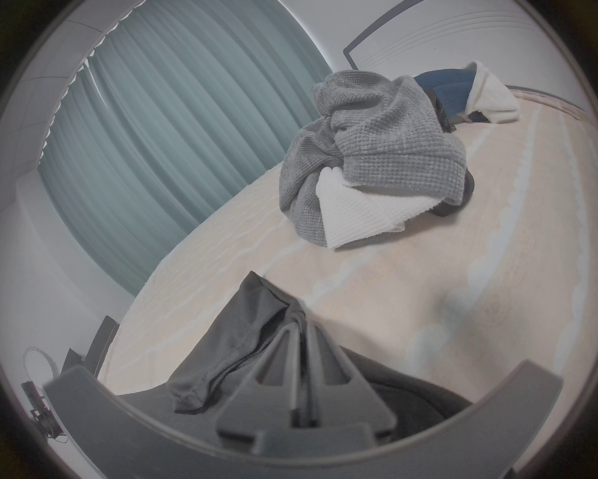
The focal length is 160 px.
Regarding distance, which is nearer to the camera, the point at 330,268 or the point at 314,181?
the point at 330,268

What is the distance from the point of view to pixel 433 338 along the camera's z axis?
0.199 ft

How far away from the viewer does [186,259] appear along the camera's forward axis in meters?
0.478

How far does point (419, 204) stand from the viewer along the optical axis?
8.7 centimetres

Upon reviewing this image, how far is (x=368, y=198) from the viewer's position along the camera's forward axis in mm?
113

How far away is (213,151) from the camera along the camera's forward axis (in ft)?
3.494

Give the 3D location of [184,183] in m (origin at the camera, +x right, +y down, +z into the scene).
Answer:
(-0.946, -0.466, 1.122)

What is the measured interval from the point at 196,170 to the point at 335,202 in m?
1.389

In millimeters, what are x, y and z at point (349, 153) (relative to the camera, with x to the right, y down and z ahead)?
(35, -60, 102)

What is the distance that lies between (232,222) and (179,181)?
43.58 inches

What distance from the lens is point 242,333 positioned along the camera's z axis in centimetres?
11.6

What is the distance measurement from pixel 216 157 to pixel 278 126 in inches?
21.25

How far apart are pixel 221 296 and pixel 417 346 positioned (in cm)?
21.1

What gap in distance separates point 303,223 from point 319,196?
0.035m

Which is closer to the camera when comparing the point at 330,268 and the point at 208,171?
the point at 330,268

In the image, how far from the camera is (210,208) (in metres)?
1.278

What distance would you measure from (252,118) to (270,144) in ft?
0.809

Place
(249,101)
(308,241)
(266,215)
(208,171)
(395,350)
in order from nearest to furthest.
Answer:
(395,350) < (308,241) < (266,215) < (249,101) < (208,171)

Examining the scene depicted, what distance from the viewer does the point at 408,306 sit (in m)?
0.081

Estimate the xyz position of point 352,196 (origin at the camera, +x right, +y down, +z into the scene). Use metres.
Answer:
(0.043, -0.035, 0.124)

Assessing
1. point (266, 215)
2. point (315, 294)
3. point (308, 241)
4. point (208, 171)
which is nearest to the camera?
point (315, 294)

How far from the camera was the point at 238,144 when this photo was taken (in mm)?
1087

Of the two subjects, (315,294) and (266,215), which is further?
(266,215)
